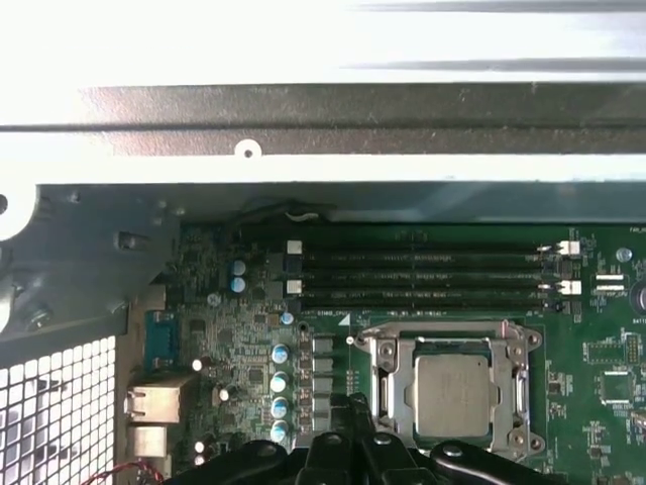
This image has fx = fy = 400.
Q1. Which sits in front relative to the camera, the point at x=150, y=269 or the point at x=336, y=435?
A1. The point at x=336, y=435.

Q2. Which sits in front relative to the camera, the point at x=253, y=193 or the point at x=165, y=388?
A2. The point at x=253, y=193.

Q3. Which sits in front relative to the camera, the point at x=602, y=271 or the point at x=88, y=390?
A3. The point at x=88, y=390.

Q4. How far away does the point at x=329, y=278 sit from the point where this was shot? A rough figure will do.
A4. 9 inches.

Q5. Roughly how far is the point at x=336, y=435 from the point at x=253, y=193 in the actual scene? A rough figure will do.
A5. 4 inches.

Q6. Taking depth into account, what's the distance between the point at x=329, y=278 and the point at x=165, y=388? A rough figure will do.
A6. 4 inches.

